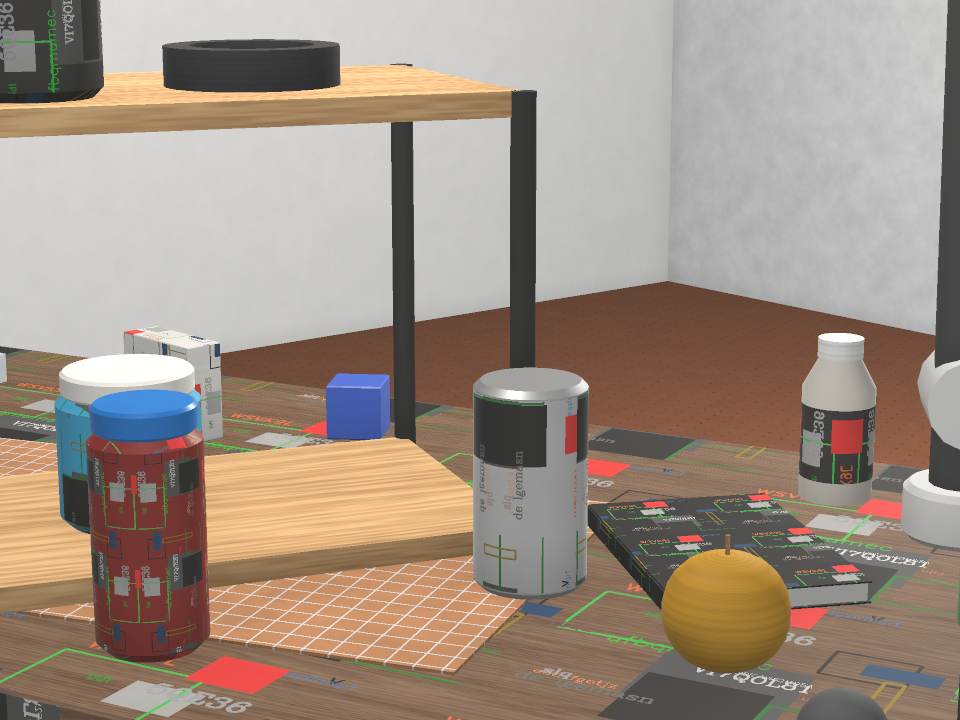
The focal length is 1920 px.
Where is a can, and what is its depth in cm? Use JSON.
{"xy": [530, 482], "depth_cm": 107.2}
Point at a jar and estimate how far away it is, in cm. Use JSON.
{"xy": [148, 525], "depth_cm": 97.7}
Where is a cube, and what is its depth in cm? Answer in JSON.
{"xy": [358, 406], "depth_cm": 142.6}
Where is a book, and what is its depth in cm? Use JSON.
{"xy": [705, 526], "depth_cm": 118.0}
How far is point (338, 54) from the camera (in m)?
1.150
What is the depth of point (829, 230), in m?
4.869
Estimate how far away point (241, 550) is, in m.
1.130
